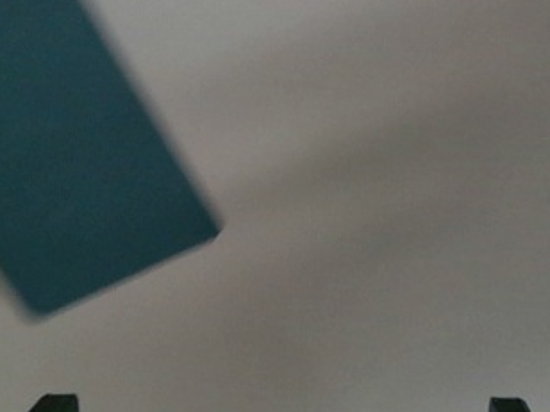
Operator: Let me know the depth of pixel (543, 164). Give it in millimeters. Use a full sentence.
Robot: The distance from the camera to pixel (543, 164) is 468 millimeters.
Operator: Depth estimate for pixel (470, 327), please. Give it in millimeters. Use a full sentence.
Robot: The depth of pixel (470, 327) is 521 millimeters.
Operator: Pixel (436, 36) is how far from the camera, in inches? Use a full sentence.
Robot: Pixel (436, 36) sits 17.1 inches from the camera.
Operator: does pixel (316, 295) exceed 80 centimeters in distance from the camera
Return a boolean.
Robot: false
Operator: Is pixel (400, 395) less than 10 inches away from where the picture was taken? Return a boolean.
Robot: false
